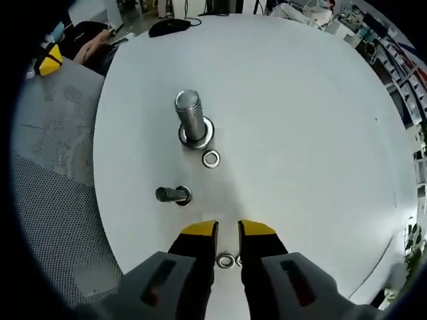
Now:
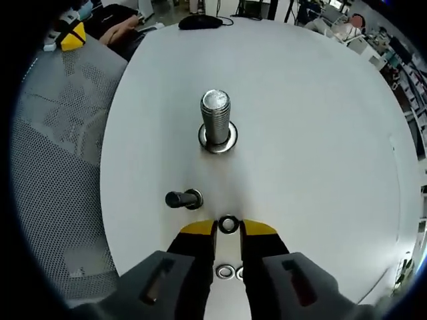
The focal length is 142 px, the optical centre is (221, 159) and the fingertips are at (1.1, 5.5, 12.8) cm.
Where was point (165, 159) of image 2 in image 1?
[152, 161]
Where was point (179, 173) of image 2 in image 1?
[167, 172]
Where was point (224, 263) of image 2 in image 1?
[225, 252]
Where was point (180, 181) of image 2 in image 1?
[169, 179]
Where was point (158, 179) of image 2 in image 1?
[147, 178]
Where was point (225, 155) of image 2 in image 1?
[206, 150]
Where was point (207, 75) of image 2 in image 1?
[180, 76]
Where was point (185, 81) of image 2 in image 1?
[159, 86]
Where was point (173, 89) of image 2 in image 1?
[149, 95]
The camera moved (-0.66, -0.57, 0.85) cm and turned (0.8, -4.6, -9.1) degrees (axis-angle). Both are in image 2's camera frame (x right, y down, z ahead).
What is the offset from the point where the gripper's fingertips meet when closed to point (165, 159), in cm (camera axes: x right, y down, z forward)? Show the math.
Match in image 1: (152, 161)
Lens distortion: small
With the camera's turn undone = (152, 161) rotated by (-0.8, 4.6, 9.1) degrees = (166, 153)
Shift in y = 153 - 159 = -6 px, too small to triangulate
Depth: about 14.3 cm
Right of the camera: about -6.1 cm
Down from the camera: about 0.0 cm
Offset = (right, down, depth) - fingertips = (-6.1, 0.0, 14.3) - (1.1, 5.5, 12.8) = (-7.2, -5.5, 1.5) cm
Between the fingers? no
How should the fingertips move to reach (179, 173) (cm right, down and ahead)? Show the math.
Match in image 1: (167, 172)
Lens distortion: small
With the camera's turn undone = (167, 172) rotated by (-0.8, 4.6, 9.1) degrees = (178, 166)
Shift in y = 166 - 173 = -7 px, too small to triangulate
Depth: about 13.9 cm
Right of the camera: about -4.3 cm
Down from the camera: about 1.4 cm
Offset = (right, down, depth) - fingertips = (-4.3, 1.4, 13.9) - (1.1, 5.5, 12.8) = (-5.4, -4.1, 1.1) cm
Between the fingers? no
